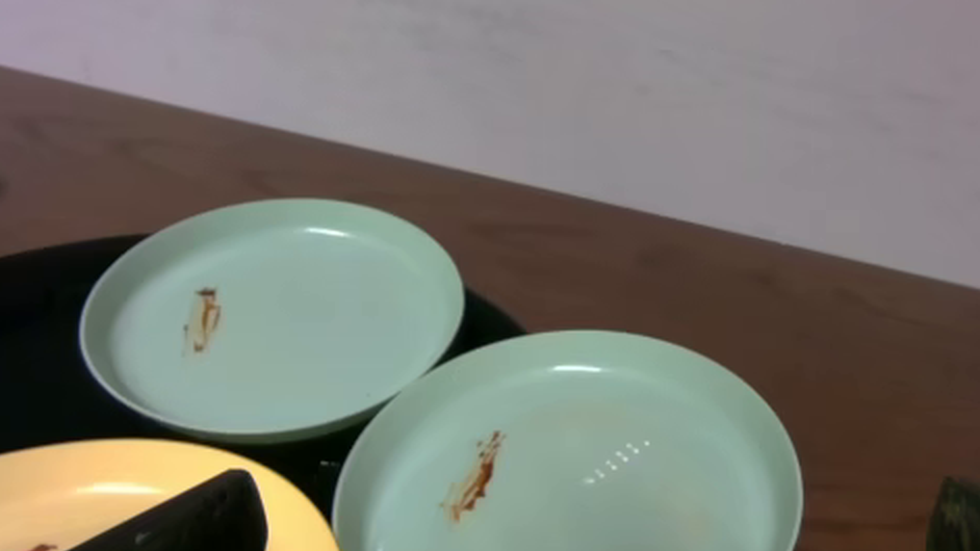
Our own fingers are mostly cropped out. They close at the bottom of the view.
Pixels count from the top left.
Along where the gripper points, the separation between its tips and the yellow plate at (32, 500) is 0.117 m.
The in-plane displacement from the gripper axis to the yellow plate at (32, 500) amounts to 0.203 m to the left and 0.101 m down.
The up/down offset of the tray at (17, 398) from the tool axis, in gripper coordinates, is 0.094 m down.
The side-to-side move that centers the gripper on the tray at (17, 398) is 0.250 m to the left.
